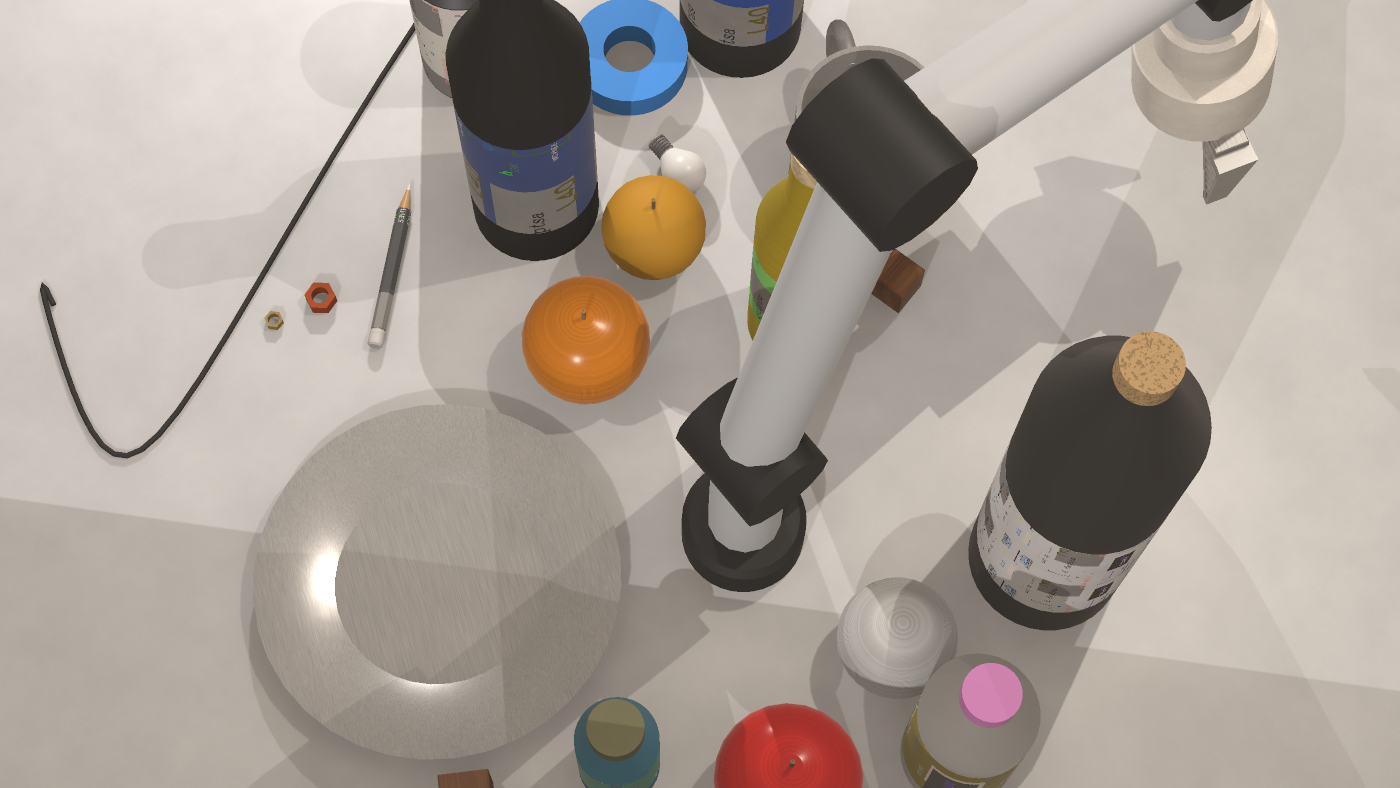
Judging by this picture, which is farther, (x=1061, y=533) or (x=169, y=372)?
(x=169, y=372)

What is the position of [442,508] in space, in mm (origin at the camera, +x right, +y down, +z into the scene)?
(-148, 66, 1319)

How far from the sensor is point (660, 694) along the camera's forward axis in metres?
1.29

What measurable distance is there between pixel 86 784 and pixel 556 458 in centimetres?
31.6

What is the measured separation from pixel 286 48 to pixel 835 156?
1.988 ft

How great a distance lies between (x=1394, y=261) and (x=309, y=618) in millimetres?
676

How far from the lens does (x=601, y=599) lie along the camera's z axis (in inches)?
50.88

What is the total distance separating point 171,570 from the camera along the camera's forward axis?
4.292ft

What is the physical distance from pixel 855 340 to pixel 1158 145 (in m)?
0.23

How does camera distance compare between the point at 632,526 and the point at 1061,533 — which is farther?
the point at 632,526

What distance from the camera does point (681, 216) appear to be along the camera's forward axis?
1.33 metres

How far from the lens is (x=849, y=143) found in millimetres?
913

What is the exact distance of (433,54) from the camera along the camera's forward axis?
1.36 metres

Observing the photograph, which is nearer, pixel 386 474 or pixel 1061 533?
pixel 1061 533

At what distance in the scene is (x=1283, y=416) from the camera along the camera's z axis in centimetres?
134.9

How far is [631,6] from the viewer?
4.645 ft

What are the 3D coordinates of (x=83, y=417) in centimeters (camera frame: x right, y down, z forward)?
(-35.8, 1.4, 133.6)
